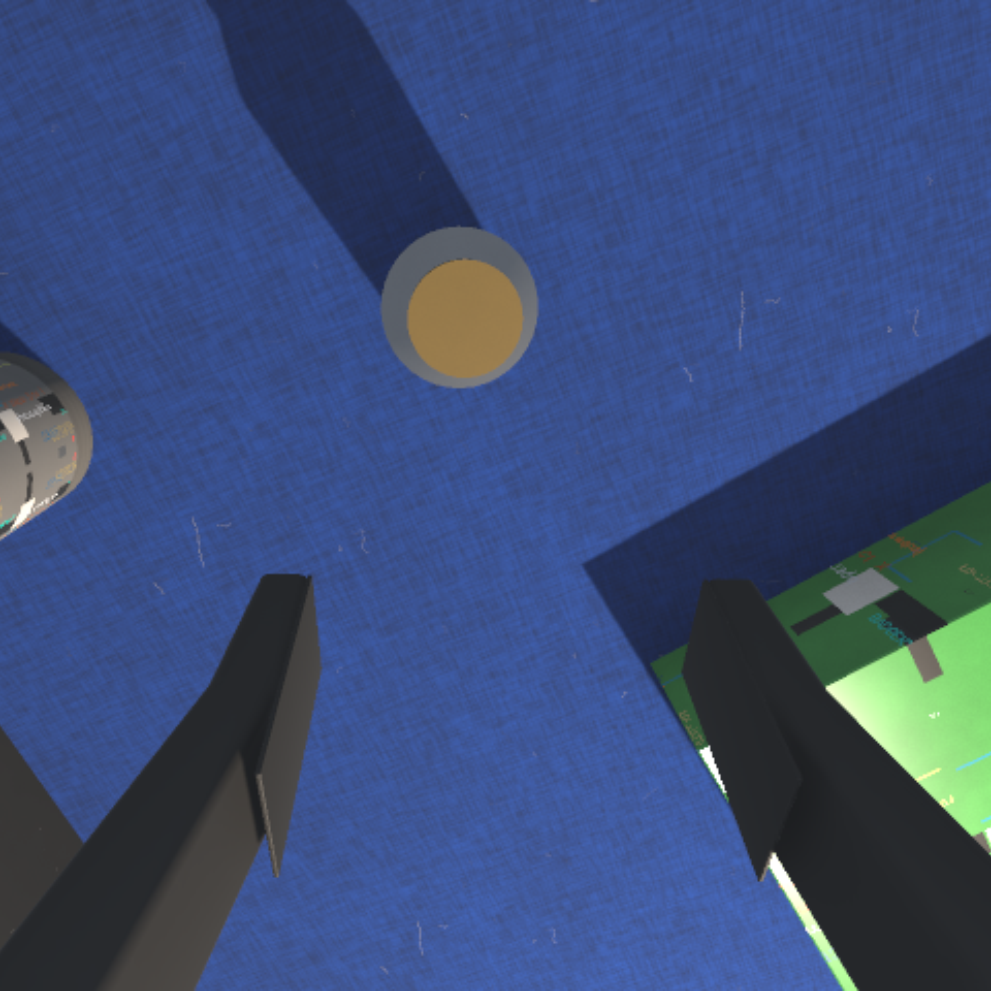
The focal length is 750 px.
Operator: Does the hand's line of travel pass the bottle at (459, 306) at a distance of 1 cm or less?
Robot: No.
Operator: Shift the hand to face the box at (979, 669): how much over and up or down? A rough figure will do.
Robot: 19 cm to the right, 12 cm down.
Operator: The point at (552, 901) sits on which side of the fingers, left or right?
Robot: Right.
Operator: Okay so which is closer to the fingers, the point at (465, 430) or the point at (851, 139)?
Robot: The point at (465, 430).
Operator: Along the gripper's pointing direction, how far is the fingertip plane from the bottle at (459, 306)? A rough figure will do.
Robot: 10 cm.
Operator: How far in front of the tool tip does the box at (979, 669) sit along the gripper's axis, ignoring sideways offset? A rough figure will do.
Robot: 12 cm.
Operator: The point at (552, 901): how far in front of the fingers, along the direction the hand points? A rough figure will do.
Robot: 14 cm.
